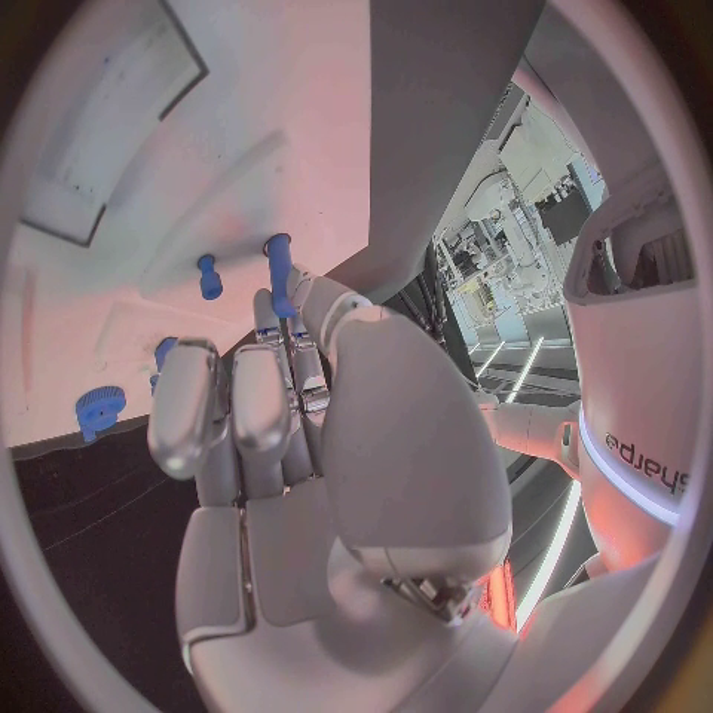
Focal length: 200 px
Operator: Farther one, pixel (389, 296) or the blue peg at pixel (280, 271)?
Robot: pixel (389, 296)
